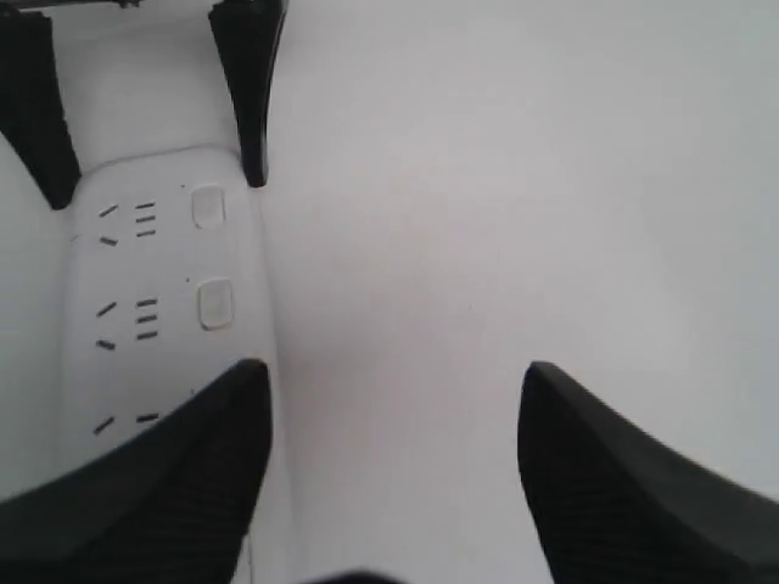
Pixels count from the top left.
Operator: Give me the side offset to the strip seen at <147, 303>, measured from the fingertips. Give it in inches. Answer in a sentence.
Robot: Measured sideways from the fingers, the position of the strip seen at <147, 303> is 3.5 in left.
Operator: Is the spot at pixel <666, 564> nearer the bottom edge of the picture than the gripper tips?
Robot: Yes.
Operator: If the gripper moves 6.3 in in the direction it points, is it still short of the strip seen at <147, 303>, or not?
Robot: no
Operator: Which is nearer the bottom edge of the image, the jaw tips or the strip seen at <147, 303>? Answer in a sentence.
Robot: The jaw tips are nearer the bottom of the image than the strip seen at <147, 303>.
